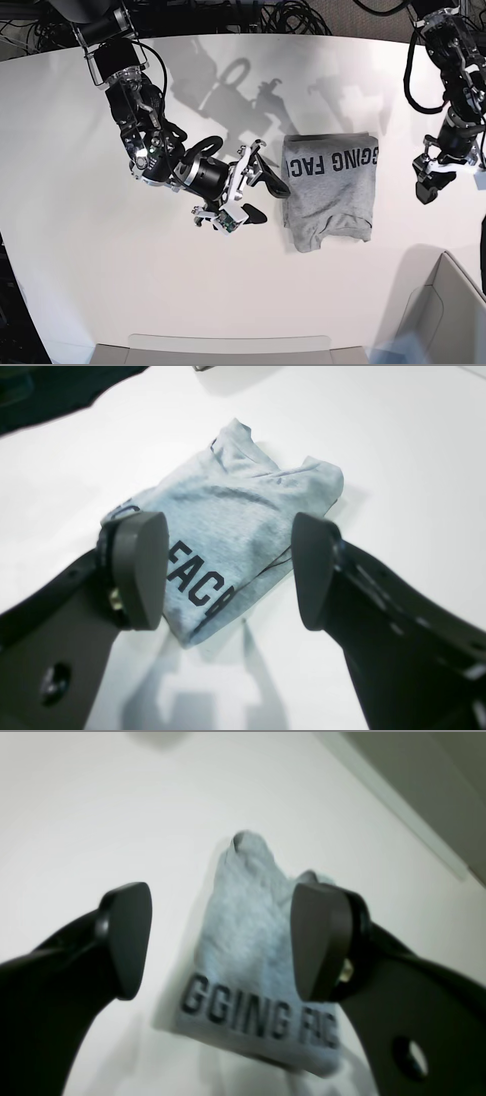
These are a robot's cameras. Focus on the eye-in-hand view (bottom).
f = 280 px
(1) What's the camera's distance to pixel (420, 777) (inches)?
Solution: 20.9 inches
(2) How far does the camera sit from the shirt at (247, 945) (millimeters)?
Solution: 258 millimeters
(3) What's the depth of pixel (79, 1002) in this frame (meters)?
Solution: 0.067 meters
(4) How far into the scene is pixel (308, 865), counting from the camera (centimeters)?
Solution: 38.9 centimeters
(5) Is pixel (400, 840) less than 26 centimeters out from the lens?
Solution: No
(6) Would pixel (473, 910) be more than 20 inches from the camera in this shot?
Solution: Yes
